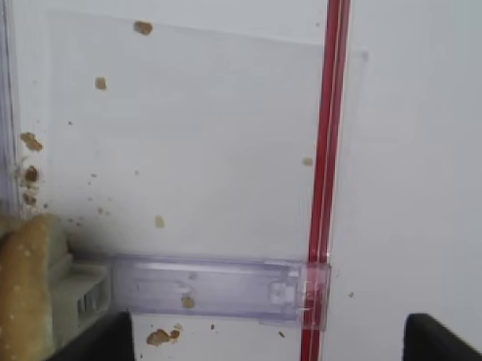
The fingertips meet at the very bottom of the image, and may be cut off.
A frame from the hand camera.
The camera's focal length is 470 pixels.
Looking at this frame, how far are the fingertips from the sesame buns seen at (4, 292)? 11.8 centimetres
